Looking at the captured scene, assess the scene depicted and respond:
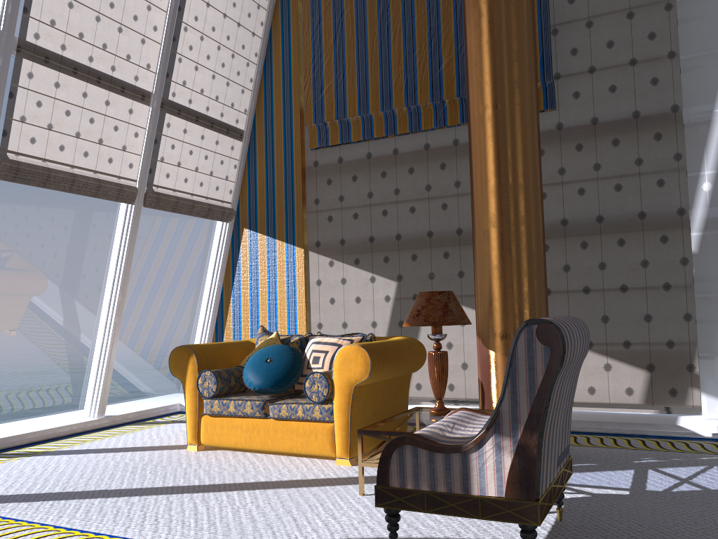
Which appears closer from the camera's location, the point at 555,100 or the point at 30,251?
the point at 555,100

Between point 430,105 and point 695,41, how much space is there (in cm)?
239

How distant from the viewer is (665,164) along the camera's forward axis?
5405 mm

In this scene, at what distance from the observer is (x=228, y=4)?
6.62m

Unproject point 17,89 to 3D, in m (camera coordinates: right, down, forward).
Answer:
(-2.74, -1.44, 4.80)

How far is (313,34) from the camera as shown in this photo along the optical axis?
6.85m

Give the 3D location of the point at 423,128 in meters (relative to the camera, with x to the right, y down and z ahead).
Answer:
(0.52, -1.50, 6.33)

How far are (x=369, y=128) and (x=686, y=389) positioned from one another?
392 cm

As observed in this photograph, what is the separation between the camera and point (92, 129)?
17.9 ft

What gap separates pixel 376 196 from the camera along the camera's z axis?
6603mm

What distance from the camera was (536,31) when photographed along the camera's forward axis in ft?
19.0

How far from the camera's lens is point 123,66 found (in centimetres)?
561

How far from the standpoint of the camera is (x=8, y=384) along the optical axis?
83.3ft

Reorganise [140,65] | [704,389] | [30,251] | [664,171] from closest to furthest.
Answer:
[704,389]
[664,171]
[140,65]
[30,251]

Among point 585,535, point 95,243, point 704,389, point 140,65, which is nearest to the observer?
point 585,535

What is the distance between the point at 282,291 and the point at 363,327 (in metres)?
1.08

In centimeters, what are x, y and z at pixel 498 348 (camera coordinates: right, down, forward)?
(84, 48, 414)

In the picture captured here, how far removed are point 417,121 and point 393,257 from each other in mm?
1414

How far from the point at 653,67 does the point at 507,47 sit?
2.01 metres

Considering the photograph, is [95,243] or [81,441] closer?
[81,441]

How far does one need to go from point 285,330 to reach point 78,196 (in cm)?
2426

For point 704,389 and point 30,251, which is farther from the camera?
point 30,251

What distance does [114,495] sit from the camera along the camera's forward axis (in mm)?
3652
